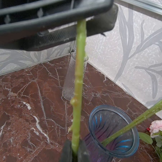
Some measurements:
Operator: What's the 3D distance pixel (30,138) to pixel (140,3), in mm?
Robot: 664 mm
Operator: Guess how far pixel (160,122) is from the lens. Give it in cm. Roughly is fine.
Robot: 46 cm
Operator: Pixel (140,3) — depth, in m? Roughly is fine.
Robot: 0.53 m
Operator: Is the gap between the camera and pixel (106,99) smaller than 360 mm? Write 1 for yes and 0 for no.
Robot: 0
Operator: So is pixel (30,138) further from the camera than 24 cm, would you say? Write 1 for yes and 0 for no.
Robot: 1
